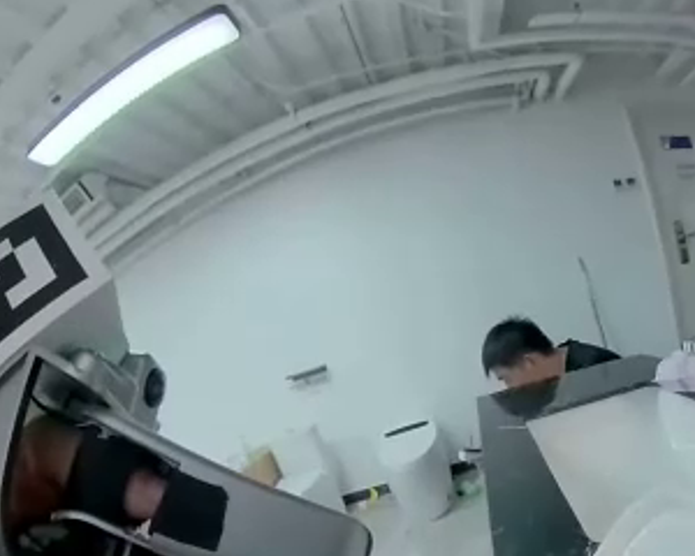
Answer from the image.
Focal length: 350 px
How far away from the viewer does pixel x=494, y=362 sit? A rough figure will do.
The image puts pixel x=494, y=362 at a depth of 3 feet.
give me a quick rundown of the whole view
A dark-haired person is looking down behind a dark panel on the right, with a pale wall behind them and a door at the far right. White bins or similar containers stand on the floor by the wall. Part of the gripper hardware, with a black-and-white square marker, fills the left edge.
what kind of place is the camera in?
It's an indoor room with plain white walls and exposed pipes along the ceiling.
Where along the depth axis is the person at x=517, y=353, counting from the camera? A rough figure will do.
The range from the camera to the person at x=517, y=353 is 3 feet.
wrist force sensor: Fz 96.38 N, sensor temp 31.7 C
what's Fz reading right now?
Fz is reading 96.38 N.
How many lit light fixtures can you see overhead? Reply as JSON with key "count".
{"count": 1}
Tell me the distance between the person at x=517, y=353 and pixel x=452, y=364. A rough figure will do.
The straight-line distance between the person at x=517, y=353 and pixel x=452, y=364 is 4 feet.
Where along the depth axis is pixel x=371, y=378, counting from the camera? A rough figure will do.
Relative to the camera, pixel x=371, y=378 sits at a depth of 8 feet.
